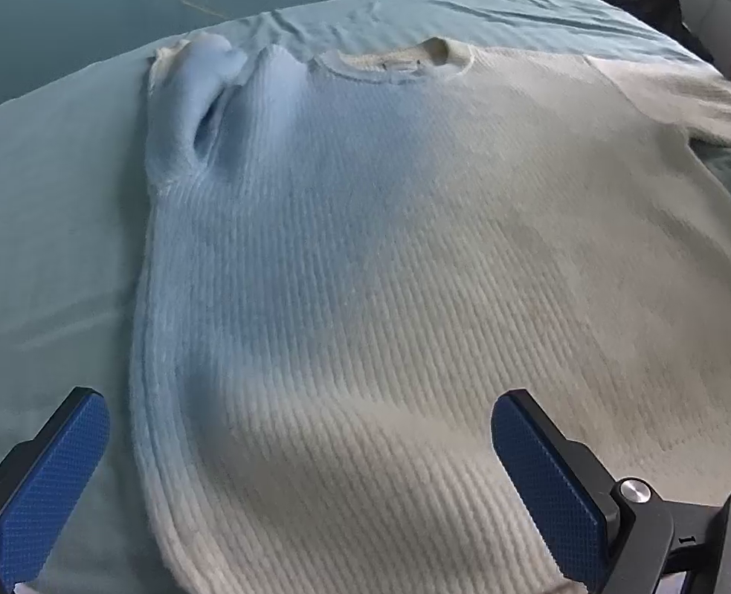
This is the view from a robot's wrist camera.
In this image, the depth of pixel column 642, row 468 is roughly 23.4 centimetres.
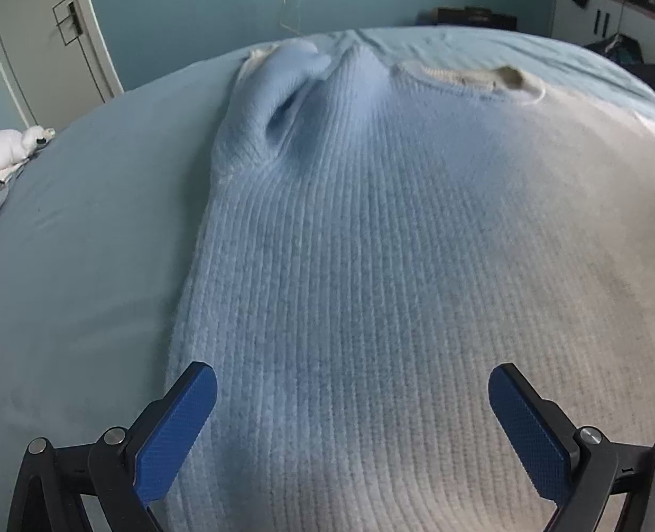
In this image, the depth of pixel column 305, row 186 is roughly 26.2 centimetres.
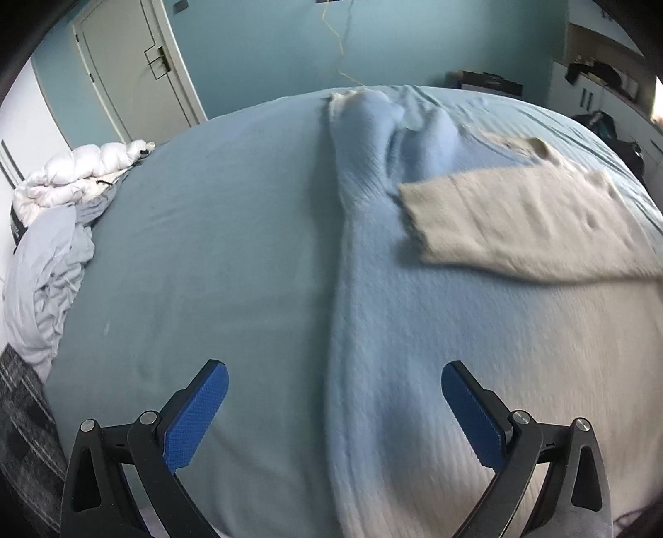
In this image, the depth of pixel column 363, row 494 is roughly 13.1 centimetres.
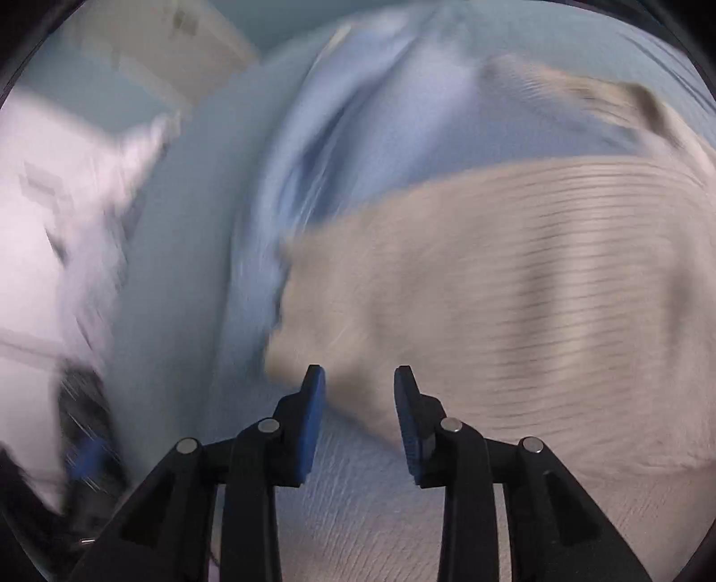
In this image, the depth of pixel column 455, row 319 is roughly 15.6 centimetres.
